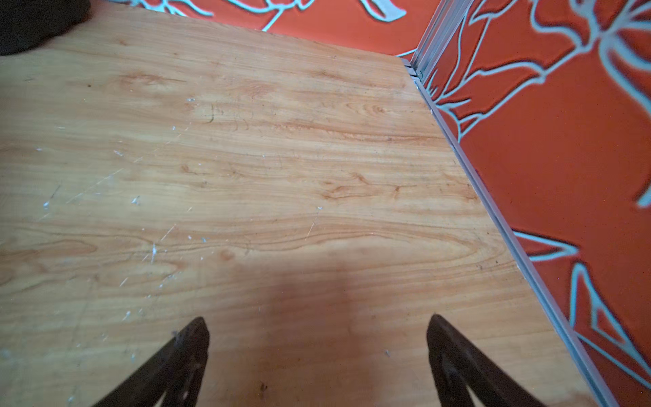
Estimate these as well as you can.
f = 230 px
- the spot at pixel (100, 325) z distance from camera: 128 mm.
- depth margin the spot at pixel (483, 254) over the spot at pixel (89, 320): 88 mm.
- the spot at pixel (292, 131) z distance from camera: 249 mm.
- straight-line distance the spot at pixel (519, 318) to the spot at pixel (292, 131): 261 mm.
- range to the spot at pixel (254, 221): 183 mm.
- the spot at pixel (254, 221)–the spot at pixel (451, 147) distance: 273 mm.
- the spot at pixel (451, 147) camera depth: 305 mm.
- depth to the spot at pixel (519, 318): 189 mm.
